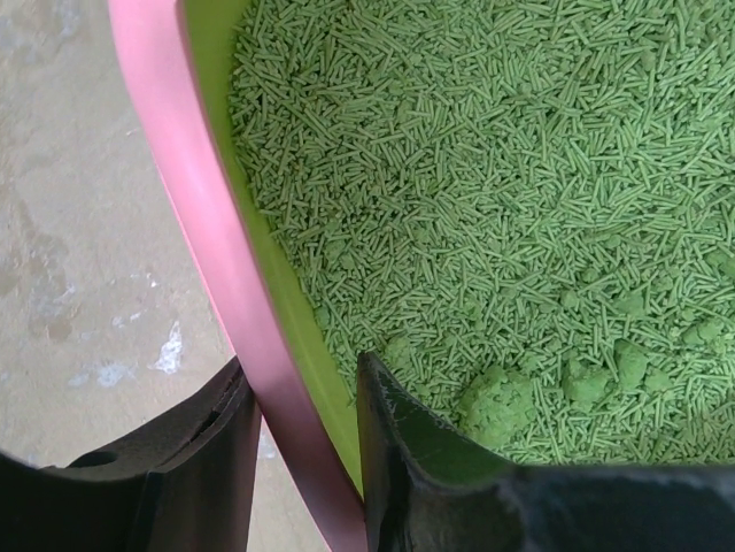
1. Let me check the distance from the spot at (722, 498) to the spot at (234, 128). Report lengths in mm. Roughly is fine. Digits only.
210
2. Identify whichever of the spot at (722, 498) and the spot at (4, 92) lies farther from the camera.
spot at (4, 92)
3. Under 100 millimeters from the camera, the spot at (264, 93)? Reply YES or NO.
NO
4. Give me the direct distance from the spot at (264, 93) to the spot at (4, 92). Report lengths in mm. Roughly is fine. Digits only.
141
